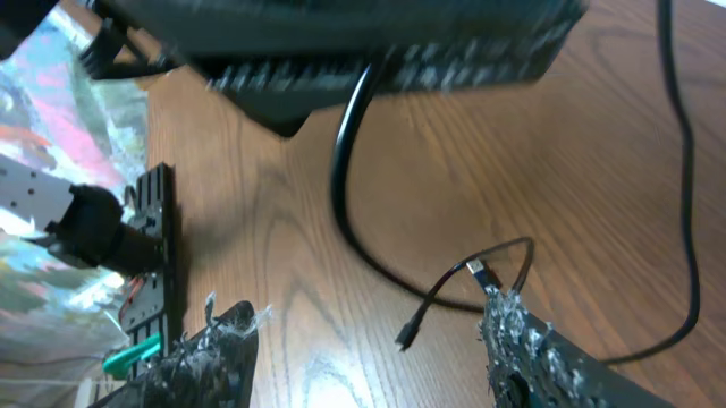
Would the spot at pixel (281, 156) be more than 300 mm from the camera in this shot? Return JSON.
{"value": true}
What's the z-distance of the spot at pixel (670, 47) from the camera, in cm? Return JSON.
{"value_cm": 39.9}
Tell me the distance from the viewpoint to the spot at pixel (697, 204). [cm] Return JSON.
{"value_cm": 31.4}
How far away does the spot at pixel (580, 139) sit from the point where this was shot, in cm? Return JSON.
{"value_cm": 38.6}
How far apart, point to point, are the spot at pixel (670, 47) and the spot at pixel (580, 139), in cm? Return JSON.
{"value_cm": 15.0}
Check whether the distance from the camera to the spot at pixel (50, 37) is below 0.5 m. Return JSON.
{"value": false}
